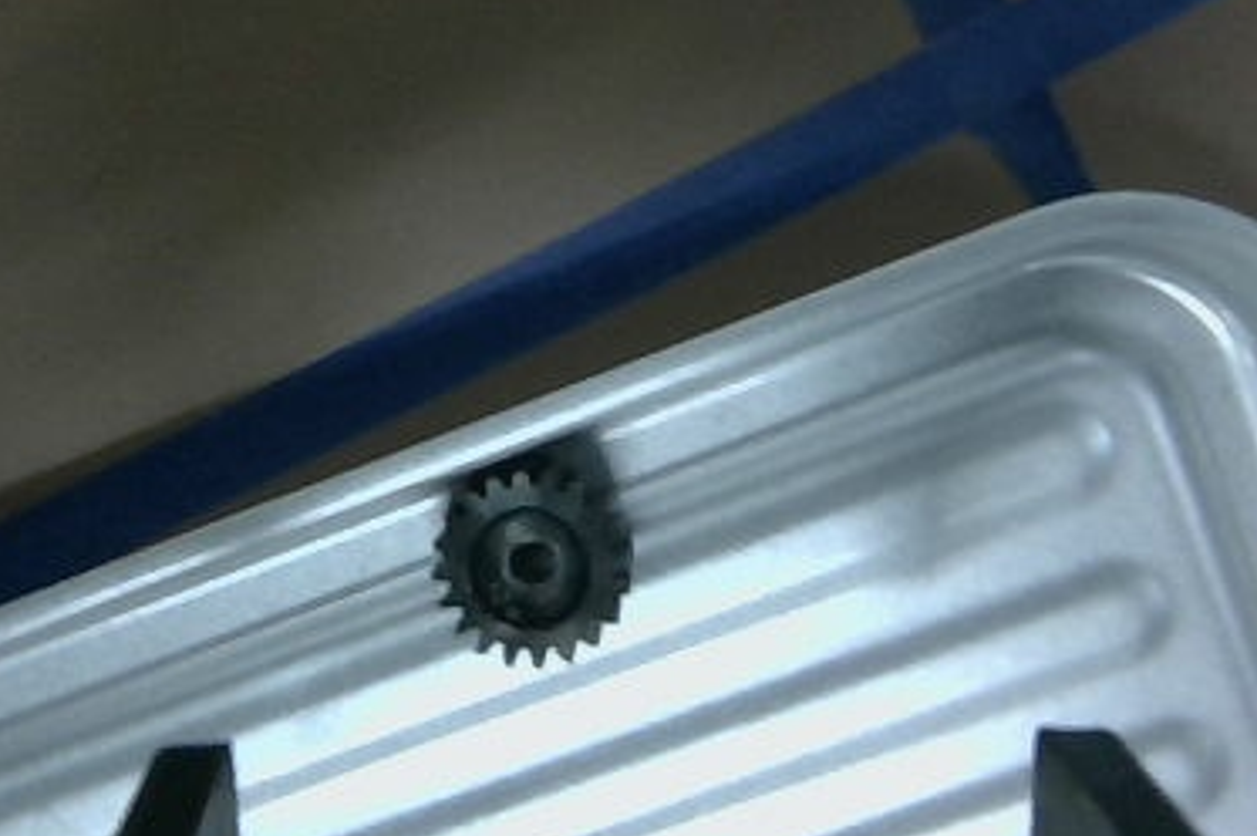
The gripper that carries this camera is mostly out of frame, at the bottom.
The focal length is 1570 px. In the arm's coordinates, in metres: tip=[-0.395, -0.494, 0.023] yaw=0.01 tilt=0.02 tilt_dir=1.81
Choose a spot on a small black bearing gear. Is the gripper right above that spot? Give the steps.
Small black bearing gear: pixel (530, 568)
Spot straight below the gripper: (615, 714)
Gap right in the image ≈ -0.010 m
Gap up in the image ≈ 0.020 m
Image right, in the arm's axes = (cos(yaw), sin(yaw)) = (cos(0.01), sin(0.01)) = (1.000, 0.010)
Image up, in the arm's axes = (-sin(yaw), cos(yaw)) = (-0.010, 1.000)
Move = gap right · image right + gap up · image up = -0.010 · (1.000, 0.010) + 0.020 · (-0.010, 1.000) = (-0.010, 0.020) m
Target = tip + move = (-0.395, -0.494) + (-0.010, 0.020) = (-0.405, -0.474) m
Distance to move = √((-0.010)² + 0.020²) = 0.022 m
Lined up (within 0.02 m)? 0.022 ≥ 0.02, so no
